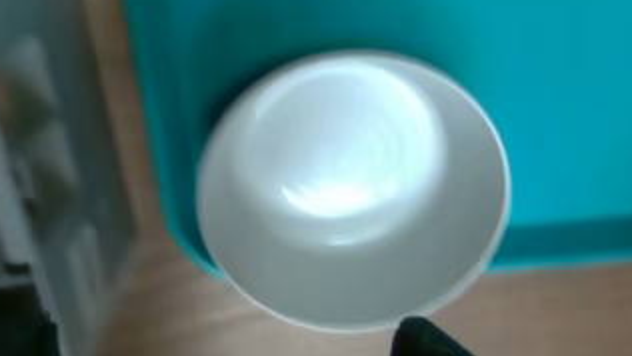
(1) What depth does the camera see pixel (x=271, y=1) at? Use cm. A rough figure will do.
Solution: 27
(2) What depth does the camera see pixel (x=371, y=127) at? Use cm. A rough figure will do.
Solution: 29
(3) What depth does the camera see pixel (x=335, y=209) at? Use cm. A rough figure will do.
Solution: 31
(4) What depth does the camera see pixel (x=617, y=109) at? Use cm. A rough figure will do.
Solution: 30
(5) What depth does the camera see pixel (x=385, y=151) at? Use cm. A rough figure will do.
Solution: 30
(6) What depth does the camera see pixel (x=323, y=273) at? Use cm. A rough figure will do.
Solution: 30
